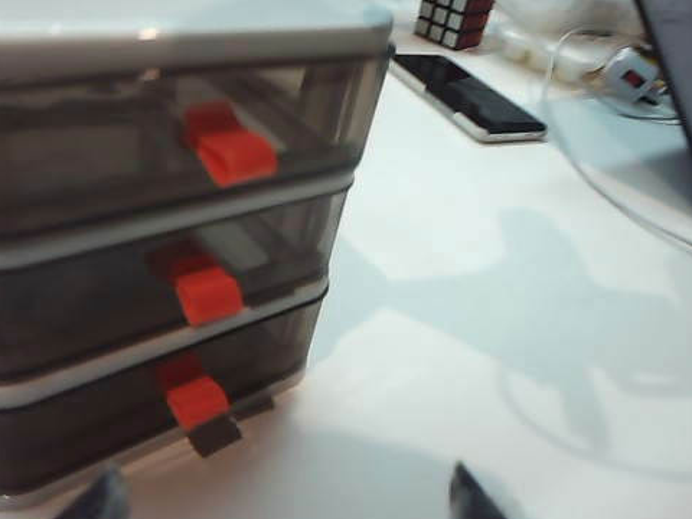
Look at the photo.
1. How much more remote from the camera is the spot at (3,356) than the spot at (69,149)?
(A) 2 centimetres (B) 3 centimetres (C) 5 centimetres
B
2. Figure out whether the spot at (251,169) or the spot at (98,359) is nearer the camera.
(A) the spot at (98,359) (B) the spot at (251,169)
B
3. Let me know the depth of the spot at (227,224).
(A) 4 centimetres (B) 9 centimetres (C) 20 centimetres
C
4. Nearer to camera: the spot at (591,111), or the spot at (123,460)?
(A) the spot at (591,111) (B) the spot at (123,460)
B
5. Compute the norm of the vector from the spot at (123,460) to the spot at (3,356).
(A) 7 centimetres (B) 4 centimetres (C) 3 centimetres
A
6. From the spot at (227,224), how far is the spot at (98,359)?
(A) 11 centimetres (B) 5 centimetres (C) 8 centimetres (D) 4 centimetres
B
